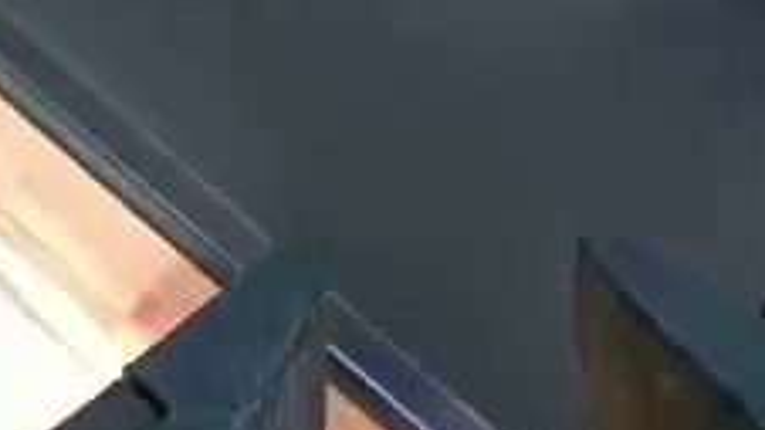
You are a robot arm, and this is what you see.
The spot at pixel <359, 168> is 0.0 cm above the table.
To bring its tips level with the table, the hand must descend 28.3 cm.
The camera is 39.3 cm above the table.
